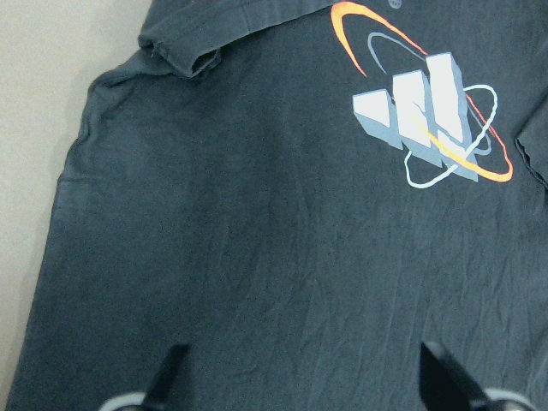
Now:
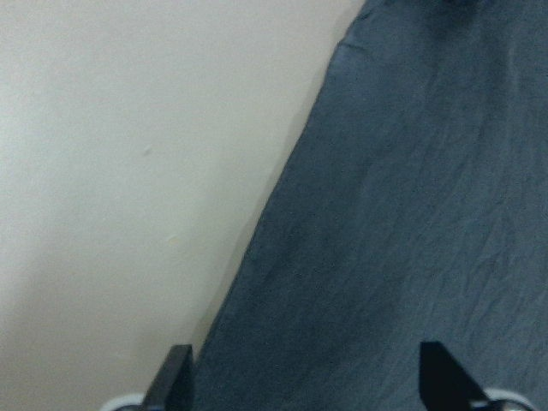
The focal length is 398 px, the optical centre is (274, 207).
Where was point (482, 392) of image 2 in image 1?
on the gripper
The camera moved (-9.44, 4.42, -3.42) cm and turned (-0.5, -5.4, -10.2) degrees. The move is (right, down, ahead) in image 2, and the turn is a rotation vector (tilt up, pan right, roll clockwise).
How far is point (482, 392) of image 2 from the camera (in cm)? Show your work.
Same point in image 1: it moves with the camera, so can't triangulate
Depth by eye ≈ 10.7 cm
